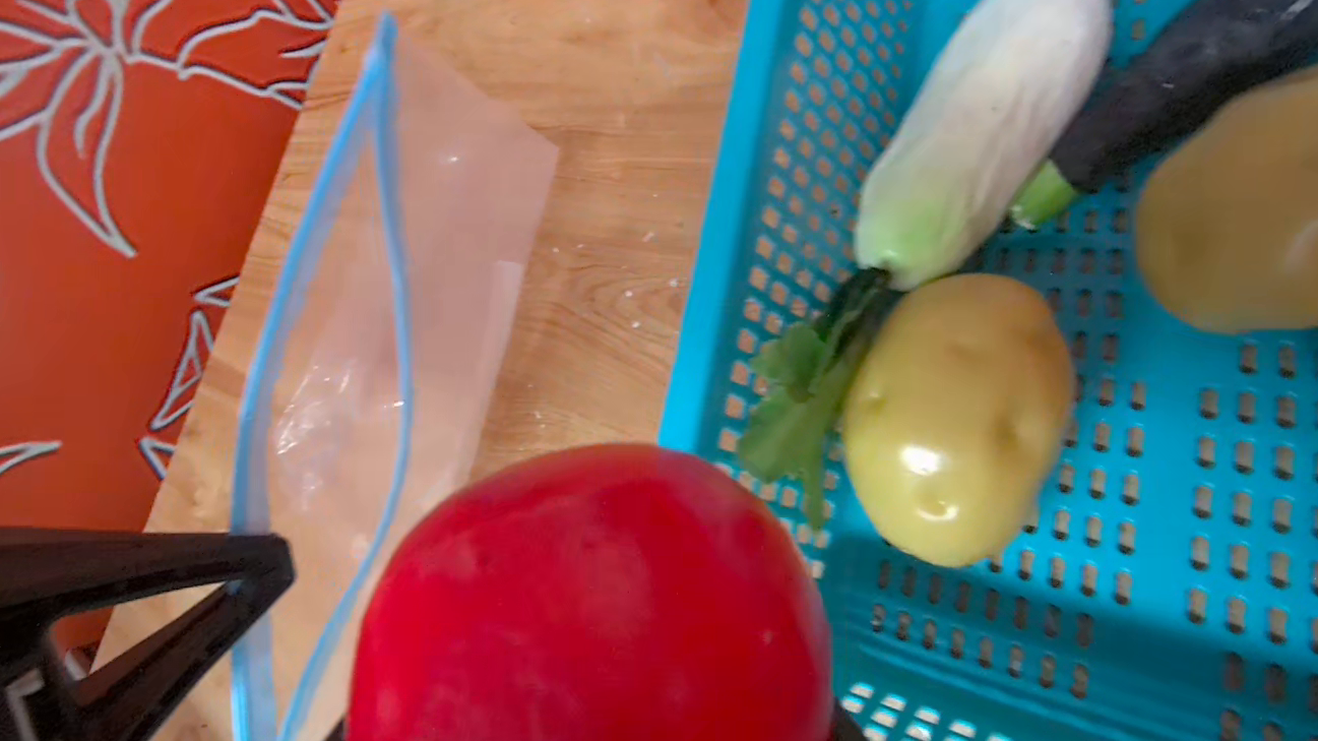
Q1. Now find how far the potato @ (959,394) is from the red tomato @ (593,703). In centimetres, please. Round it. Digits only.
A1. 19

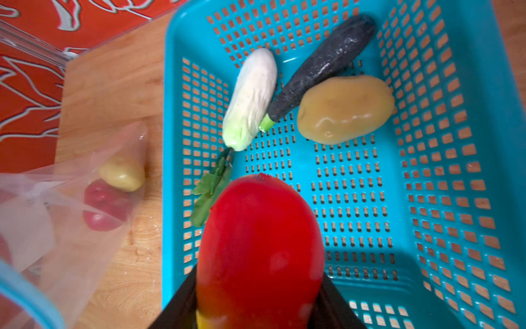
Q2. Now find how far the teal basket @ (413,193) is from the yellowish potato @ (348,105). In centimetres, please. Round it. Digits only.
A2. 10

